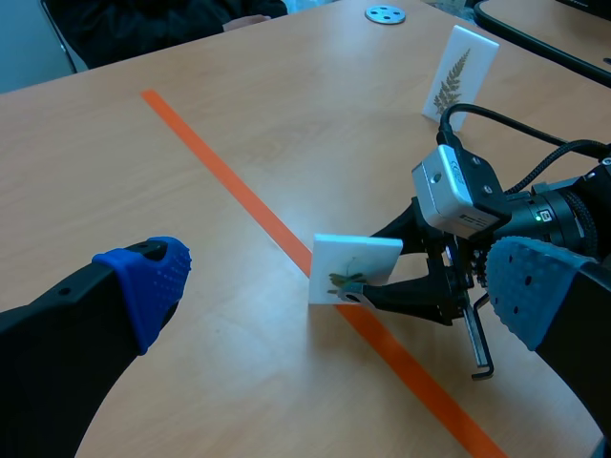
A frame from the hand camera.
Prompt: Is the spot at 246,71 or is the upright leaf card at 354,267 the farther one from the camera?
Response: The spot at 246,71.

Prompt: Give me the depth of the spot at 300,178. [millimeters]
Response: 416 mm.

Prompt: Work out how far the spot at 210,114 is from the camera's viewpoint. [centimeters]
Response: 47.6 cm.

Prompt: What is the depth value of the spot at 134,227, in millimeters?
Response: 363 mm.

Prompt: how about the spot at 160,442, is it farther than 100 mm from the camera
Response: Yes.

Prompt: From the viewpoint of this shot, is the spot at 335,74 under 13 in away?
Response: No.

